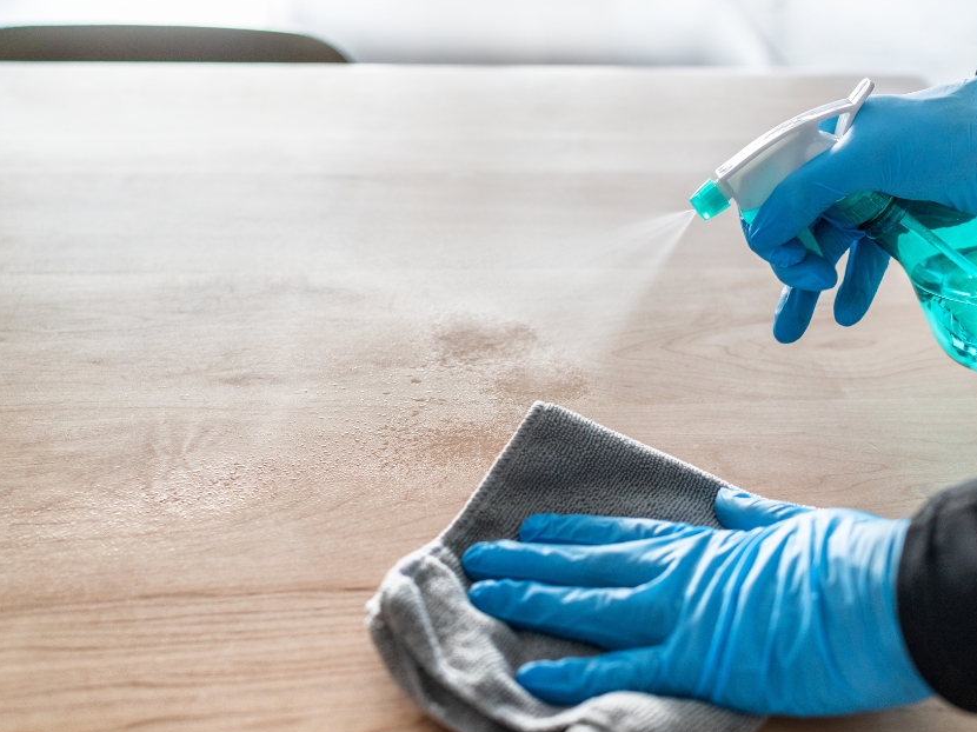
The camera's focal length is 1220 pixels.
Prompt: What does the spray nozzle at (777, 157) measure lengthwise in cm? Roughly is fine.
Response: 10

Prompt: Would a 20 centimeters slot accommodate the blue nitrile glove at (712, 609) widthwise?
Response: Yes

